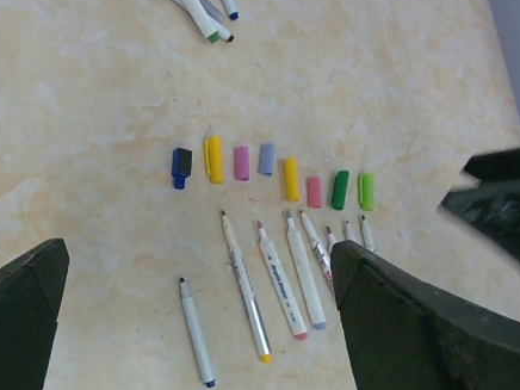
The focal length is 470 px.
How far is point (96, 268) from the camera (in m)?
0.341
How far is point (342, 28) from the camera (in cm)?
55.2
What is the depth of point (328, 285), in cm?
44.8
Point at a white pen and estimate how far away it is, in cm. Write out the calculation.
Location: (276, 268)
Edges: (257, 222), (302, 339)
Apparent span = sqrt((302 - 257)**2 + (339 - 222)**2) = 125 px
Actual span ~ 11.0 cm
Distance from the camera = focal length * actual span / apparent span = 470 * 11.0 / 125 = 41.4 cm
